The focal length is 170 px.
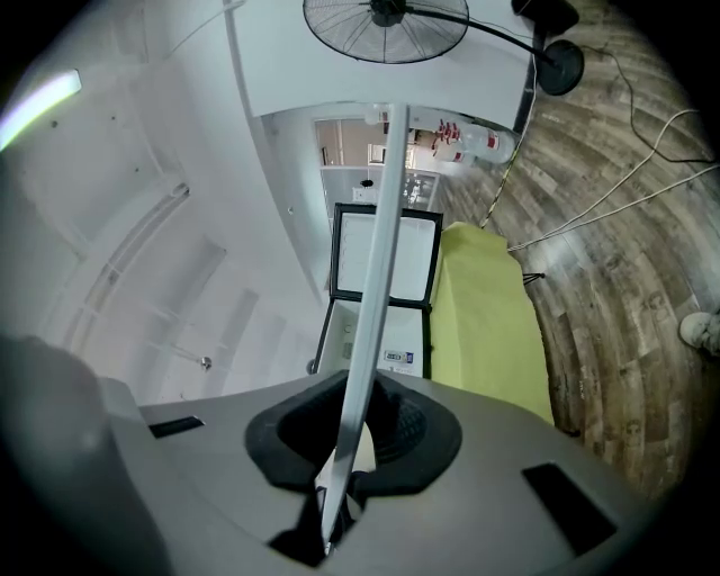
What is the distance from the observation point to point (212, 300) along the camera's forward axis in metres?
2.169

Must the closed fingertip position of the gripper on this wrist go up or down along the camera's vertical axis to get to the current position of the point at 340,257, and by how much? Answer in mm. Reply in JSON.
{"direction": "up", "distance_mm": 175}

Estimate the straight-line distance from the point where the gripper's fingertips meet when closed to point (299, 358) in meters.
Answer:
3.966

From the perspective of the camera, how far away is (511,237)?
1028mm

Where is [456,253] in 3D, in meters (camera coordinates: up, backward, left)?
(0.137, -0.676, -0.434)

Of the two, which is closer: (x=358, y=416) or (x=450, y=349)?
(x=358, y=416)

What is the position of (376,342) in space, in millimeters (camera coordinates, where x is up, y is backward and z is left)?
(-25, -71, -8)

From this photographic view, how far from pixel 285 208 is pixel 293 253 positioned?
0.632 metres

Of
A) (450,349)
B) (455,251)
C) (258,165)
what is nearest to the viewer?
(450,349)

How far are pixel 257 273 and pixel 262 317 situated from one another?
109.7 centimetres

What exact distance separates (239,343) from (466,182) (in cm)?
457.5

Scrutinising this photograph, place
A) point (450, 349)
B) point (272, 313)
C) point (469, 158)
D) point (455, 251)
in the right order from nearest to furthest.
1. point (450, 349)
2. point (455, 251)
3. point (469, 158)
4. point (272, 313)

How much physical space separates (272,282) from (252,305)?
81.5cm

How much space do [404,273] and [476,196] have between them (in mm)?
1748

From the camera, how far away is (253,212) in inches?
67.49

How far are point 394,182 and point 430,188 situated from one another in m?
4.023

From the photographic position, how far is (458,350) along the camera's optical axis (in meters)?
0.459

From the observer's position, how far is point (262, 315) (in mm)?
3361

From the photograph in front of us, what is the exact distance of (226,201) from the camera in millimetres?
1598

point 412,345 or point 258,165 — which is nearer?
point 412,345

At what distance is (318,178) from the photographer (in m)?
3.104

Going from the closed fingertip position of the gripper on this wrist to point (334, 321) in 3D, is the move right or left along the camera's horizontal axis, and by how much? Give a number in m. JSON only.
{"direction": "left", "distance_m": 0.101}

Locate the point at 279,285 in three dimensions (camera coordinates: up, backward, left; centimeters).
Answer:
(-0.4, -299.2, 144.0)

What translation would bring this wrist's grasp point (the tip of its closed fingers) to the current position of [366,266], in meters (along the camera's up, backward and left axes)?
(0.136, -0.627, -0.046)

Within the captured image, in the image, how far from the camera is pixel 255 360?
3.042 m

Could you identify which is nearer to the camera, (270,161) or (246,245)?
(270,161)

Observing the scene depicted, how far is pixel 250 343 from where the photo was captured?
2.952m
